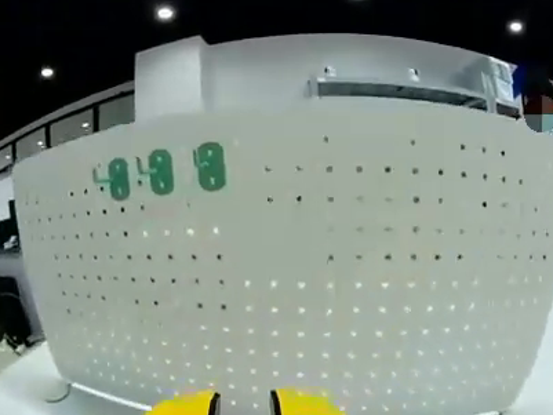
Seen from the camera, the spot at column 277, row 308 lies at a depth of 26.3 cm.
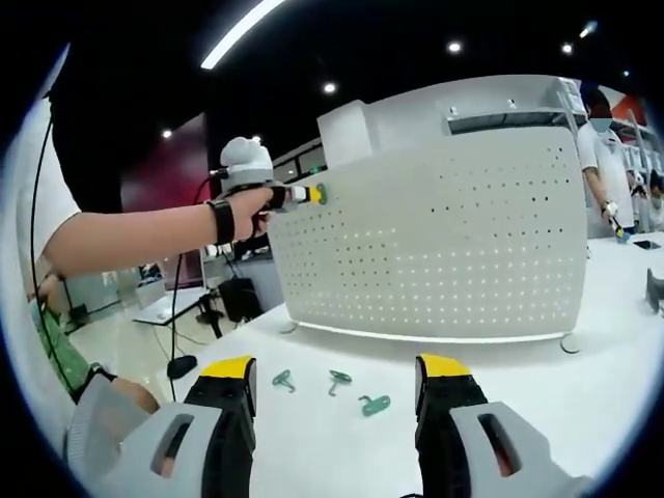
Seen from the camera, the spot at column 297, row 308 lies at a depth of 59.2 cm.
